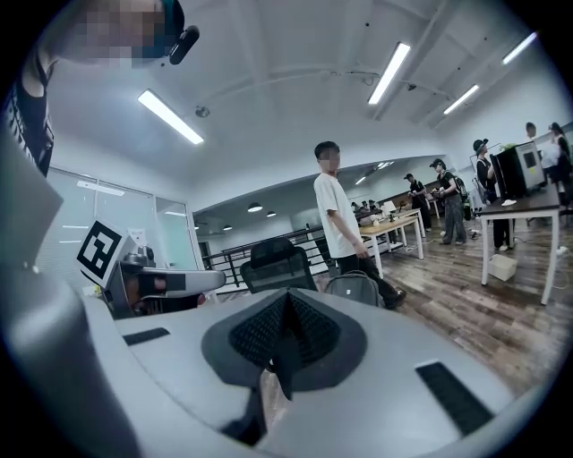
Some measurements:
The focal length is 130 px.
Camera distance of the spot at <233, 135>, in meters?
About 2.796m.
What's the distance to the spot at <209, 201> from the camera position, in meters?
About 2.897m.
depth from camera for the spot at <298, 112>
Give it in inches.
About 103.2in.
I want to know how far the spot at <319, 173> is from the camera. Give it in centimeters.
About 284.8cm.
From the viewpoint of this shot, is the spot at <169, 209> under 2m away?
No.
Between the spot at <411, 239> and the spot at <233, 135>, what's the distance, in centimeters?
About 520.8cm.
